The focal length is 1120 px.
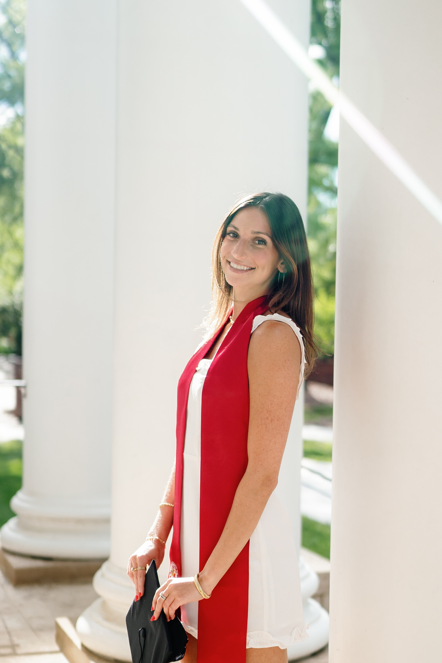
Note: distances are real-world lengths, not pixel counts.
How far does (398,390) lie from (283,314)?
17.9 inches

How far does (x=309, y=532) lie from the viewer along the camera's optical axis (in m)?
14.1

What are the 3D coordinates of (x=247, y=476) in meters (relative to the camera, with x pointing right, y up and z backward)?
(0.08, -0.45, -3.46)

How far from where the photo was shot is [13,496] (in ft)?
41.6

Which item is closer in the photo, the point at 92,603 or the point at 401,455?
the point at 401,455

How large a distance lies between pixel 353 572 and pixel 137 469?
3.10 meters

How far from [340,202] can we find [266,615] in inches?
54.7

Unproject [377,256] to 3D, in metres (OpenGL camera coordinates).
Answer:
(0.50, 0.24, -3.54)

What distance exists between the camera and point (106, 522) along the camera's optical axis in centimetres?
963

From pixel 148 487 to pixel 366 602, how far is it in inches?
123

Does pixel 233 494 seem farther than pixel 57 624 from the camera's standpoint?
No

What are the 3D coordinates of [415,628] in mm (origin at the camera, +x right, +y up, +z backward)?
(603, -922, -3392)

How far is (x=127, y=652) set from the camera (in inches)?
249

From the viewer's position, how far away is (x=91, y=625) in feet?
22.0

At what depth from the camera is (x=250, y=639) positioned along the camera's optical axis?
3.55m

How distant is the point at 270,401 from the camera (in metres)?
3.48

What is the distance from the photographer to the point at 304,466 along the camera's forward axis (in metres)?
17.2

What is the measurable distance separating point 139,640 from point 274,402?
91 cm

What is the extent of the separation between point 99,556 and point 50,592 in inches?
25.3

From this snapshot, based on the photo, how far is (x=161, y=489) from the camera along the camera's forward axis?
21.3ft
